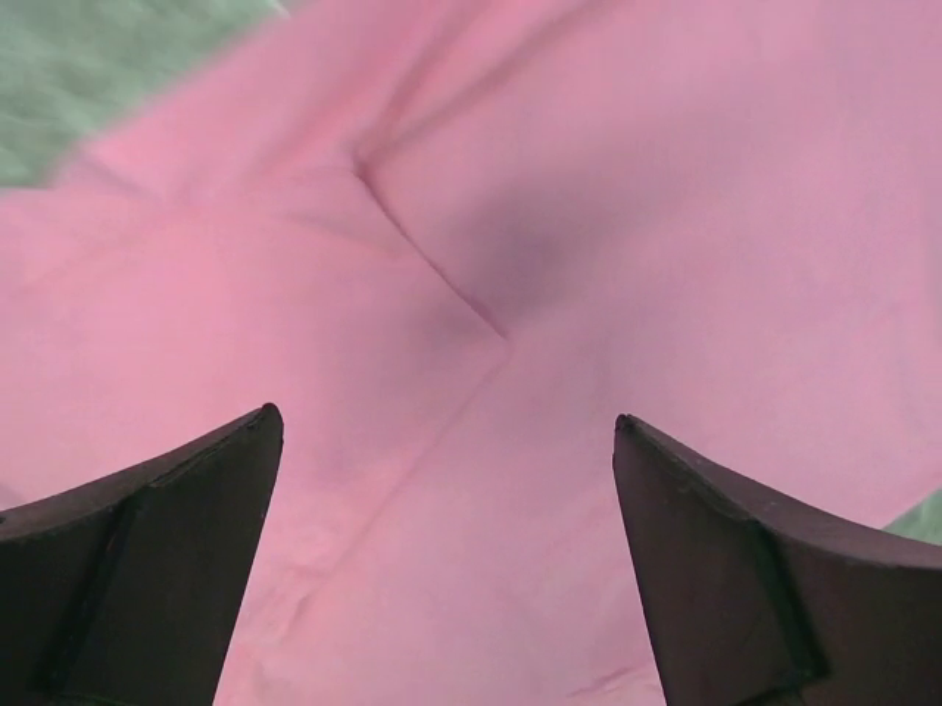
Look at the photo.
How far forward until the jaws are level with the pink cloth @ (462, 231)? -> 0.126 m in the pointing direction.
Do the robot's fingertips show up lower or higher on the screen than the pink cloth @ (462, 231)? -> In the 2D image, the robot's fingertips appear lower than the pink cloth @ (462, 231).
